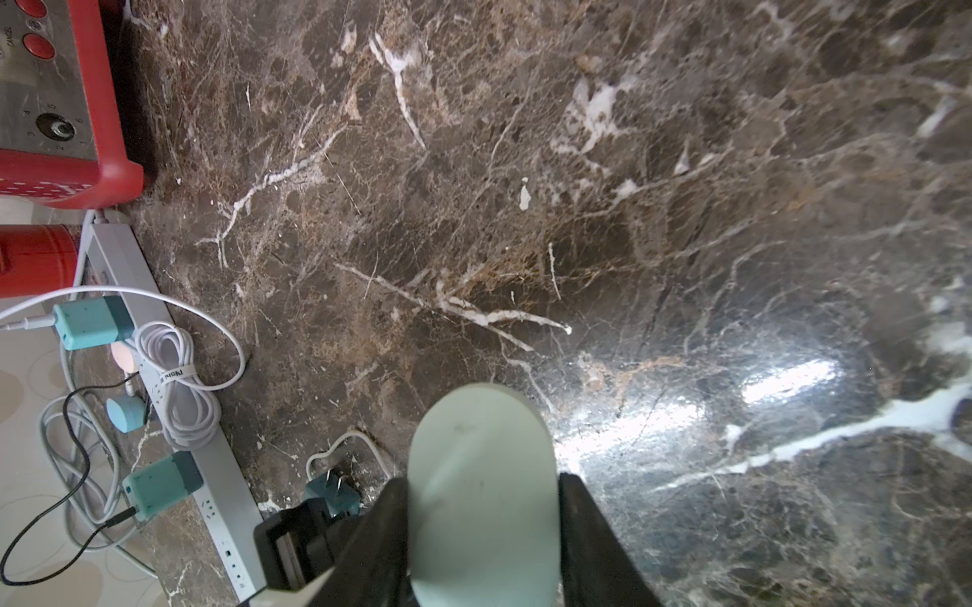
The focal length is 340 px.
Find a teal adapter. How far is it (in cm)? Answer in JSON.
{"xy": [92, 321], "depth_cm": 33.2}
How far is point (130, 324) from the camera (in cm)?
35.3
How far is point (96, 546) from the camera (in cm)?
58.7
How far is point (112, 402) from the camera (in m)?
0.452
